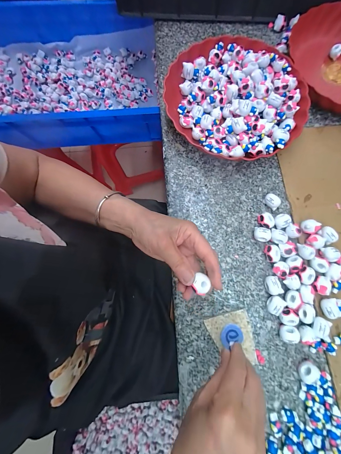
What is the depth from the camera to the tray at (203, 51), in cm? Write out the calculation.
Opposite edges: (162, 98), (310, 98)
True size across the line of sight ≈ 26.3 cm
Size in the image = 310 − 162 = 148 px
Focal length ≈ 200 px
Depth = focal length × true size ÷ size in the image = 200 × 26.3 ÷ 148 = 35.5 cm
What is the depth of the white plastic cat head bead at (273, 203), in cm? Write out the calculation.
Opposite edges: (266, 195), (279, 207)
True size across the line of sight ≈ 3.0 cm
Size in the image = √((279 − 266)² + (207 − 195)²) = 18 px
Depth = focal length × true size ÷ size in the image = 200 × 3.0 ÷ 18 = 33.3 cm
